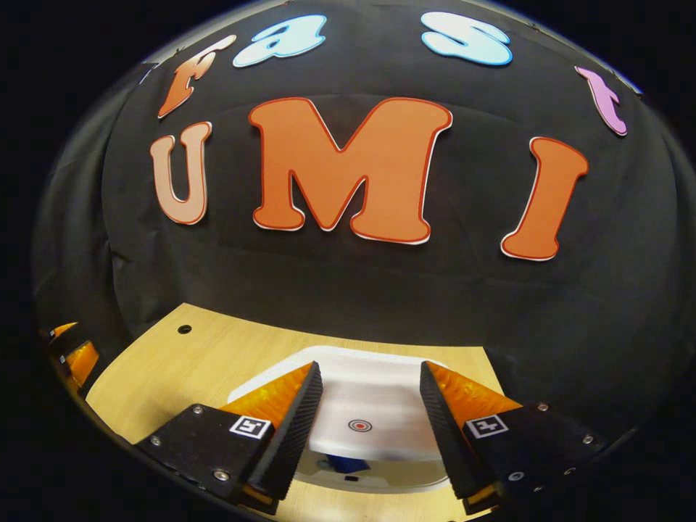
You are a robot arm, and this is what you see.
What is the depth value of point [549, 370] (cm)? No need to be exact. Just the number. 43
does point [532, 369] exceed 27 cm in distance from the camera yes
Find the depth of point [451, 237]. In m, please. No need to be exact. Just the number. 0.41
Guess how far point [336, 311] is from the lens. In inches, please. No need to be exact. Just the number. 23
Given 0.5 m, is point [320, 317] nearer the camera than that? no
